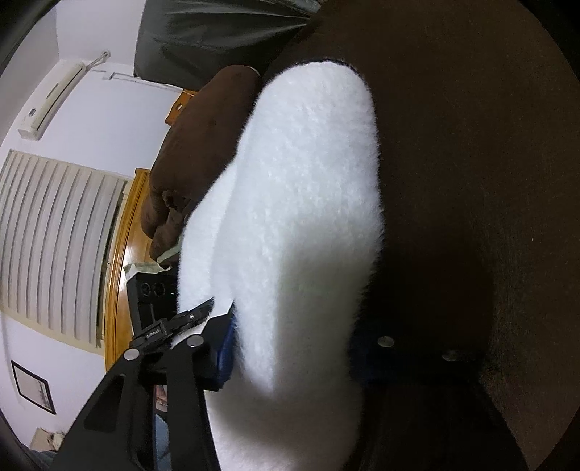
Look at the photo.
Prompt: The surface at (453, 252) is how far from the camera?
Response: The depth is 86 millimetres.

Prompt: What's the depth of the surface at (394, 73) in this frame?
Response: That's 129 millimetres.

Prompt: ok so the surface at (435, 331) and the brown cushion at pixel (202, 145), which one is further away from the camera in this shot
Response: The brown cushion at pixel (202, 145) is farther.

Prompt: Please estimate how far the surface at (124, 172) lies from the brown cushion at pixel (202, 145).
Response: Approximately 1251 millimetres.

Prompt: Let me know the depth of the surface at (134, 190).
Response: 1148 millimetres, roughly.

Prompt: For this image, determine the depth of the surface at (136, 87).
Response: Approximately 1196 millimetres.

